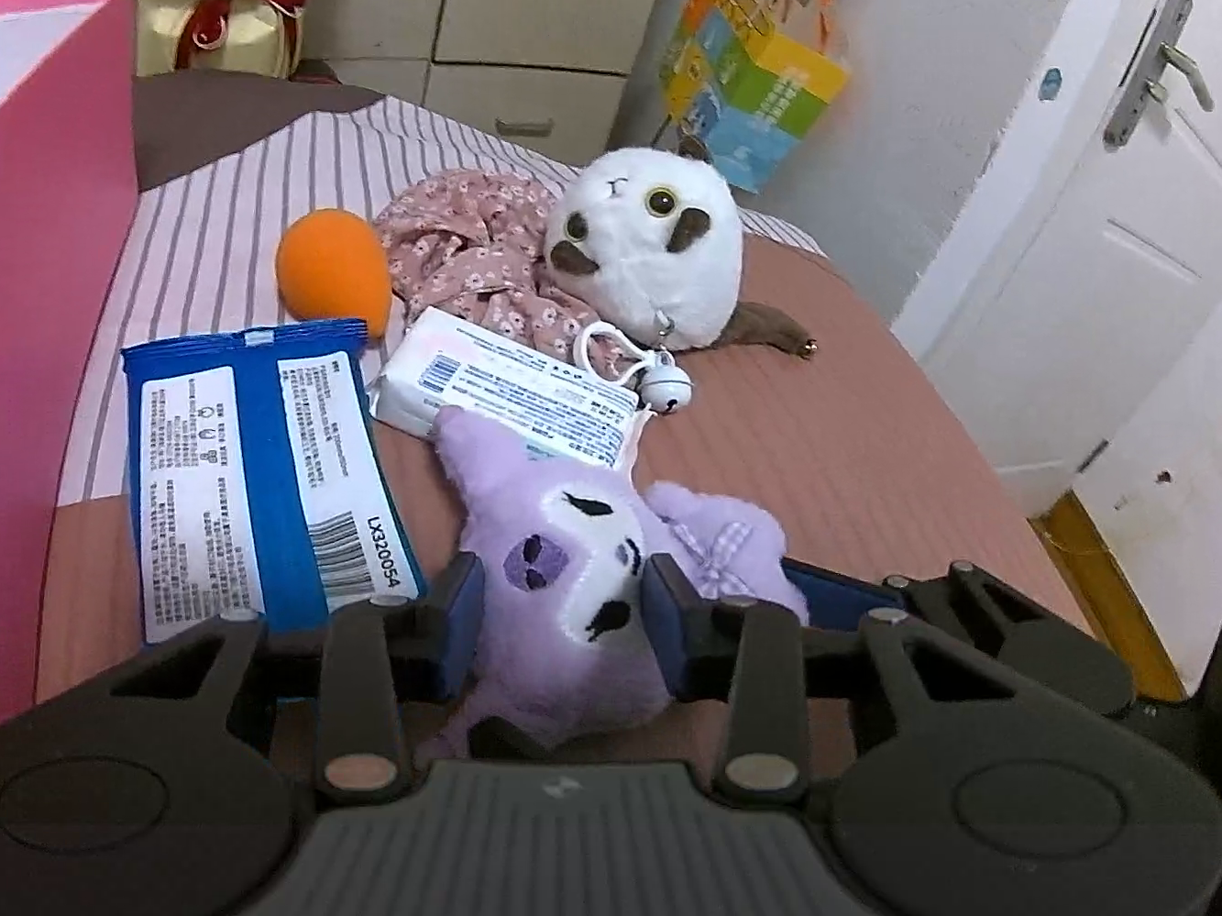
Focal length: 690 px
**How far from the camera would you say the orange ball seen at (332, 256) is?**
21.9 cm.

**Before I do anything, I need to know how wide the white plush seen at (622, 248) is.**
7.4 cm.

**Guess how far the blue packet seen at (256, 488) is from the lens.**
16.3 cm.

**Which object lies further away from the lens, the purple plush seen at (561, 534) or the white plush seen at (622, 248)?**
The white plush.

